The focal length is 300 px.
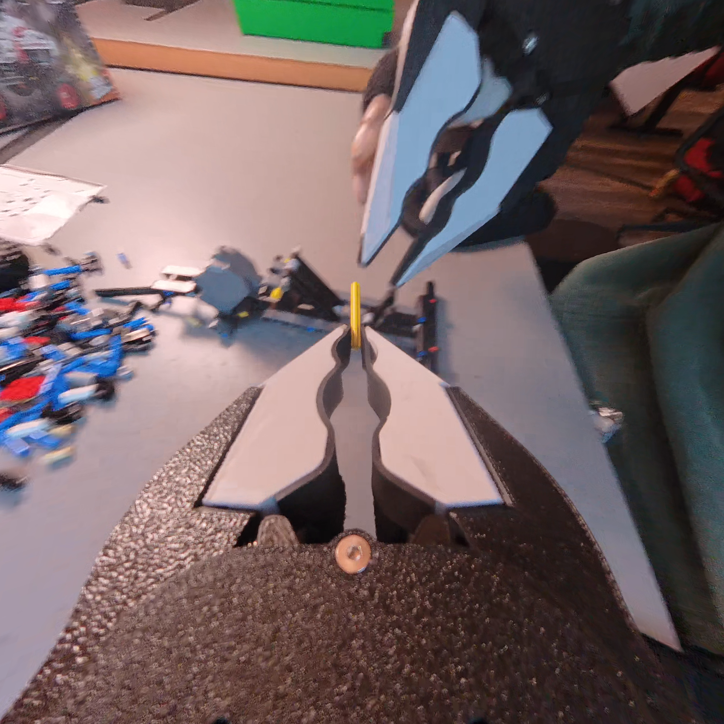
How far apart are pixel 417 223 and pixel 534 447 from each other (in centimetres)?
23.0

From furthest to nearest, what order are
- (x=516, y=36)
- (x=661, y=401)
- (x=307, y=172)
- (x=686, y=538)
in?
(x=307, y=172), (x=661, y=401), (x=686, y=538), (x=516, y=36)

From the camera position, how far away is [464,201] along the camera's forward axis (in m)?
0.147

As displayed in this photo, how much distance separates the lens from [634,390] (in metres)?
0.211

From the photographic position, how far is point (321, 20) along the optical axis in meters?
0.550

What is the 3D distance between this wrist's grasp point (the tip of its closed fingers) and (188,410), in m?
0.129

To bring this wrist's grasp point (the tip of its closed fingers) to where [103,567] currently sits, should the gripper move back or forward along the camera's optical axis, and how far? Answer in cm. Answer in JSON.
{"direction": "back", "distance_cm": 9.7}

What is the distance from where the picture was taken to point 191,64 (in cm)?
51.9

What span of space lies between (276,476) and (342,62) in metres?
0.697

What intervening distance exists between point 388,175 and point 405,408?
0.110 m

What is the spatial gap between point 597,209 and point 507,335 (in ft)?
6.878

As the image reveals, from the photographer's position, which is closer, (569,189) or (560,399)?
(560,399)

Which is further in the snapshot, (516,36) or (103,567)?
(516,36)

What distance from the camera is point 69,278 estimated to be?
245 mm

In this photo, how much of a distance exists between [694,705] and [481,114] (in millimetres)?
273

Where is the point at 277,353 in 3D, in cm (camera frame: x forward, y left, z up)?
(22.5, 6.3, 0.6)

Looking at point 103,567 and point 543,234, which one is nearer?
point 103,567

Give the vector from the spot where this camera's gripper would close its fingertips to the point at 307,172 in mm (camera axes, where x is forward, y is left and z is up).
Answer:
(221, 67, 219)

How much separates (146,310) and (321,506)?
0.243m

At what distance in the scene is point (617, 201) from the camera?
178.3cm

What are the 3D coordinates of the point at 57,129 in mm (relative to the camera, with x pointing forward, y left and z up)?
(396, 396, 303)

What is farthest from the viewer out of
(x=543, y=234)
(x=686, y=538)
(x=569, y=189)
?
(x=569, y=189)

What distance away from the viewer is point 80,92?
0.417 meters

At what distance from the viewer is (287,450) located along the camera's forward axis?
0.248ft

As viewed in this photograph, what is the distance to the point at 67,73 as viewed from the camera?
399 mm

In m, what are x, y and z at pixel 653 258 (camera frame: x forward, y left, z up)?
(0.246, -0.236, 0.084)

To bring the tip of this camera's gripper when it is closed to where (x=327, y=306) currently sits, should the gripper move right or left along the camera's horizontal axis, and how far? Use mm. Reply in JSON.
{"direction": "left", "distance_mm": 25}
